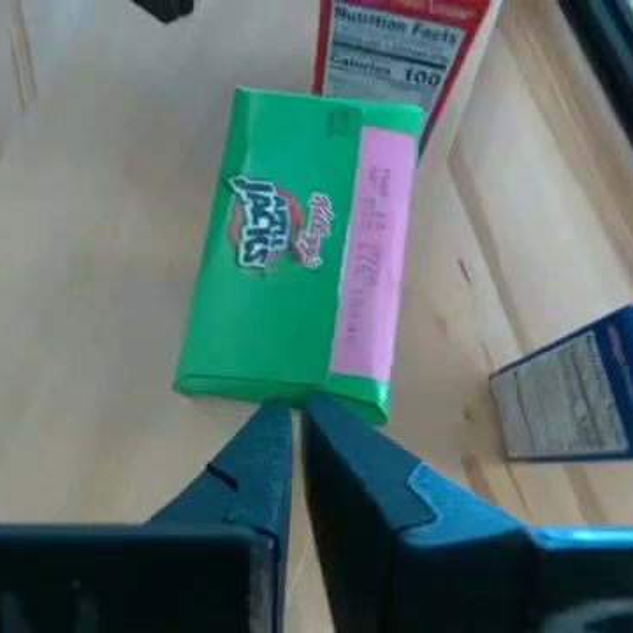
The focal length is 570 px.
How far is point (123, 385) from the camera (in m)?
0.24
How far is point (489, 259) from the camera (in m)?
0.29
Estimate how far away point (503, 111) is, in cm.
31.1
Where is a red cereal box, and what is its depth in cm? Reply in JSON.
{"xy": [394, 43], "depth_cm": 15.8}
